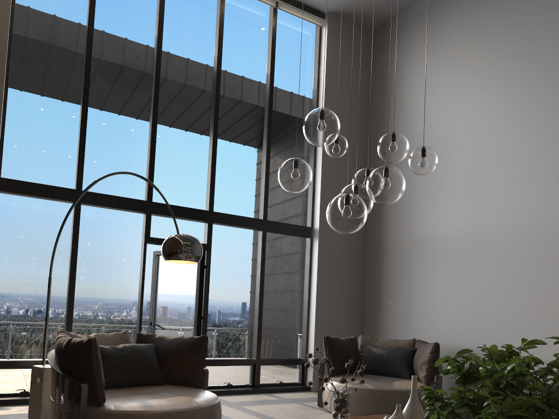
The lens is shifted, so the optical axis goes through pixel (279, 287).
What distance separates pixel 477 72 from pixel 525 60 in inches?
26.6

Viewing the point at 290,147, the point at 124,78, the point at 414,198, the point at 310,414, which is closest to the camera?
the point at 310,414

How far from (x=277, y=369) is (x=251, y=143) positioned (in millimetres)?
3393

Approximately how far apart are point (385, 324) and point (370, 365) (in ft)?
4.45

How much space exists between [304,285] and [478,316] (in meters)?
2.65

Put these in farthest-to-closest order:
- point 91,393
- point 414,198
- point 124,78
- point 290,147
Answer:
1. point 290,147
2. point 414,198
3. point 124,78
4. point 91,393

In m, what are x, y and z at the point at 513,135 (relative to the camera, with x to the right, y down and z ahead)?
(2.78, -1.80, 5.66)

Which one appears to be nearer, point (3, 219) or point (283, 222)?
point (3, 219)

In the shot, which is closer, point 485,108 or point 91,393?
point 91,393

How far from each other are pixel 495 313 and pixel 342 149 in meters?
3.39

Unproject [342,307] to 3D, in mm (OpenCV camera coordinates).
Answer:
(986, 327, 7538)

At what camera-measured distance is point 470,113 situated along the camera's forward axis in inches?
245

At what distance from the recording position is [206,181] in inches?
265

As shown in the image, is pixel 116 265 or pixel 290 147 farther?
pixel 290 147

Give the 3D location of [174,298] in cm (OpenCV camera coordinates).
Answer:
(-149, 16, 681)

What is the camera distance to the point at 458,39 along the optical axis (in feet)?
21.2

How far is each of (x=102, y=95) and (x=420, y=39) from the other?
15.2ft

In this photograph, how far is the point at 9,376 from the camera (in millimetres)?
5425

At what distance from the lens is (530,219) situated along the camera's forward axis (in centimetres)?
541

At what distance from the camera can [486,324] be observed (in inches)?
228

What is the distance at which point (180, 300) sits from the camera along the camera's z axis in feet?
22.2

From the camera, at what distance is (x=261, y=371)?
7057 mm

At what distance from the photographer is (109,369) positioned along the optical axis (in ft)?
13.5
